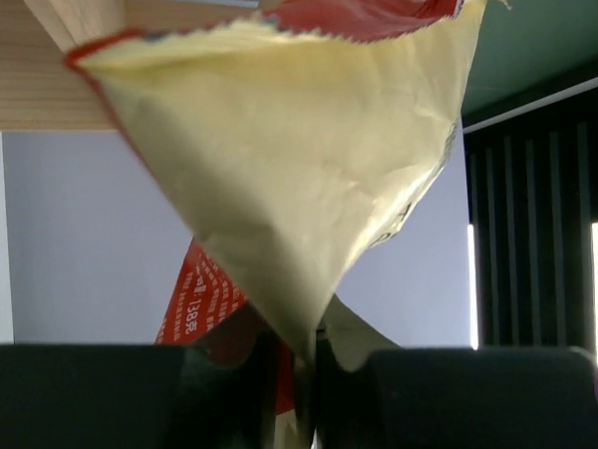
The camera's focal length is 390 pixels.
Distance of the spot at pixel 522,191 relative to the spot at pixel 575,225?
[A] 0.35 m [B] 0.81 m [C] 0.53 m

A

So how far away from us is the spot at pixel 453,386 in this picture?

0.03 m.

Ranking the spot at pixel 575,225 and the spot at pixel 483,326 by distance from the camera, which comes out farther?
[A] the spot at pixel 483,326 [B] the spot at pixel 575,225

A

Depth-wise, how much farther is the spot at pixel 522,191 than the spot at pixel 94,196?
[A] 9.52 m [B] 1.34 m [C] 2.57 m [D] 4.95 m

B

